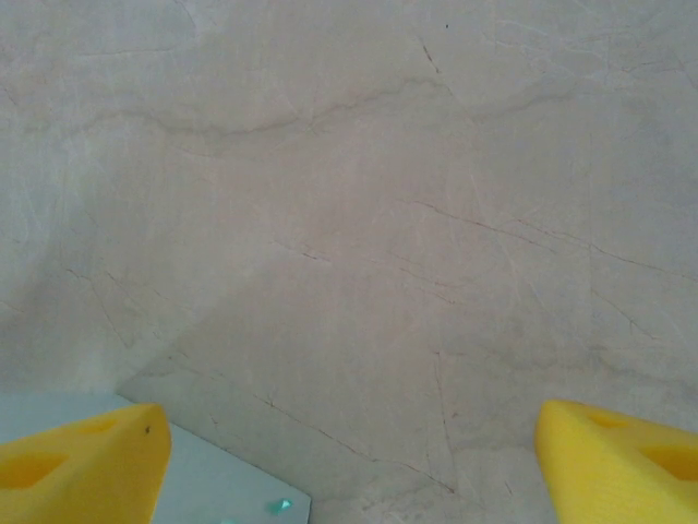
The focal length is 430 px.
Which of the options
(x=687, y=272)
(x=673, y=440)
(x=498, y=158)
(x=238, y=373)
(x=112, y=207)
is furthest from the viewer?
(x=112, y=207)

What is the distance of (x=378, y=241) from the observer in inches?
8.20

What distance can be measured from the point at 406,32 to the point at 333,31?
0.04 meters

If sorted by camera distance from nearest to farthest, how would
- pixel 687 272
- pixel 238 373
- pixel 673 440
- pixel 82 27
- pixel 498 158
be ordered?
pixel 673 440, pixel 687 272, pixel 498 158, pixel 238 373, pixel 82 27

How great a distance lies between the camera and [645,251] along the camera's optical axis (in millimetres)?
163

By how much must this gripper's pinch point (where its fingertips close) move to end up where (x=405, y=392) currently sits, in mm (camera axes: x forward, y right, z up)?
(103, 26, -24)

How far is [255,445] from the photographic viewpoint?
22.6cm

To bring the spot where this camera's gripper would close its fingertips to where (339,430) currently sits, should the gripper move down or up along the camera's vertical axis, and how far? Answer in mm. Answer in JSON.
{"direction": "down", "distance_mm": 46}

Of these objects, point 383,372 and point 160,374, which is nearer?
point 383,372

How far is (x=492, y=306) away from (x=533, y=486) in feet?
0.24

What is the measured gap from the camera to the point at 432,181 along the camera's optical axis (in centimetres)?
20.0

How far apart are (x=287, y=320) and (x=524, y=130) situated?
145 mm

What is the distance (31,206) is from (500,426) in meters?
0.36

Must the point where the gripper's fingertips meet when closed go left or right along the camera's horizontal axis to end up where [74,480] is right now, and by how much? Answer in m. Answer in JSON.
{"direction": "left", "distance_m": 0.043}

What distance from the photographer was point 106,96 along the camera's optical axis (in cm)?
30.7

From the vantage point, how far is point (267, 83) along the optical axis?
0.808 ft

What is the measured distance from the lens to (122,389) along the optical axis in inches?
10.64

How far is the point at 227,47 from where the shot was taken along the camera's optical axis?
10.34 inches

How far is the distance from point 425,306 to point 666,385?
0.308 feet

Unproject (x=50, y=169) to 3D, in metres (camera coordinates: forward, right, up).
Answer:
(0.326, -0.225, 0.072)

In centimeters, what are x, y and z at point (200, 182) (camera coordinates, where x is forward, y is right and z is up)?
(26.0, -8.8, 4.9)

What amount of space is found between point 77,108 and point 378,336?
288 millimetres

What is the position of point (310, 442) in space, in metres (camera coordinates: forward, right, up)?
(0.213, -0.017, -0.089)

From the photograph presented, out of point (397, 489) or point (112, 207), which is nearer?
point (397, 489)

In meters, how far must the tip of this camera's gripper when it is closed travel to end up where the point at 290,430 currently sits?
0.14

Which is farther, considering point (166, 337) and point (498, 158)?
point (166, 337)

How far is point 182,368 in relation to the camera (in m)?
0.25
